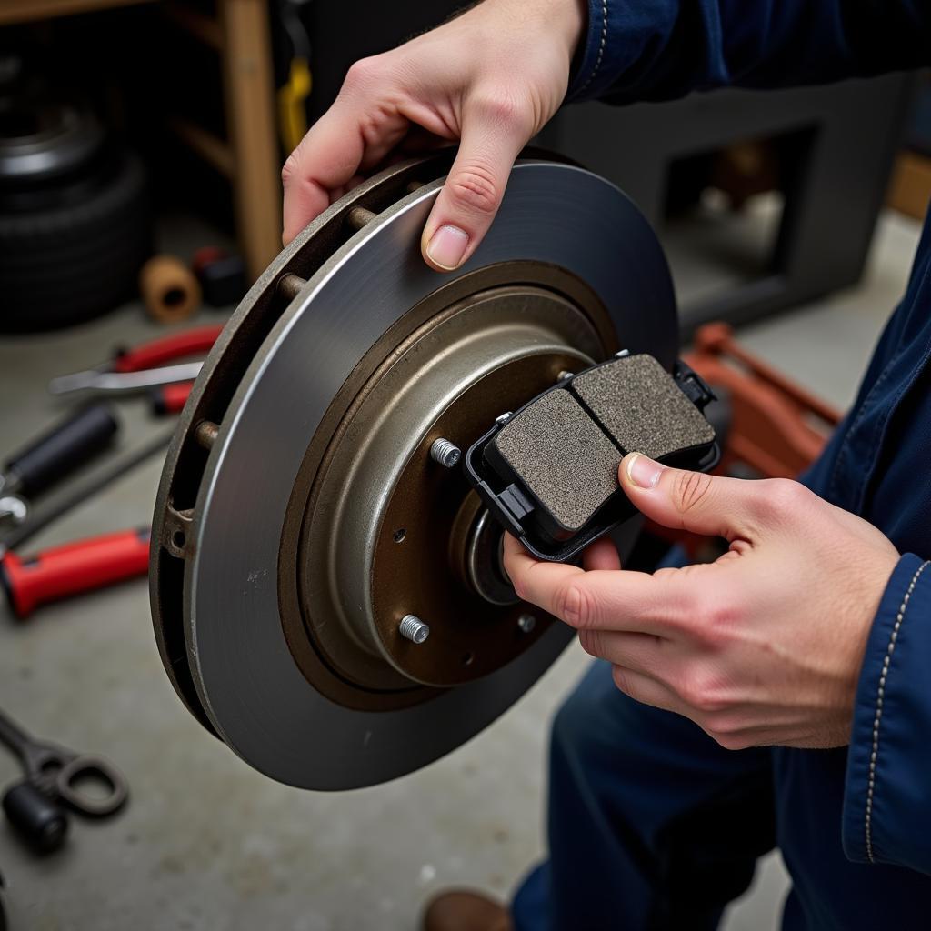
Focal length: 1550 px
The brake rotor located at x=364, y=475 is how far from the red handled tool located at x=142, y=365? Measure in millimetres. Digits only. 822
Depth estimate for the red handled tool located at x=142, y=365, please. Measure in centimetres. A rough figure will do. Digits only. 141
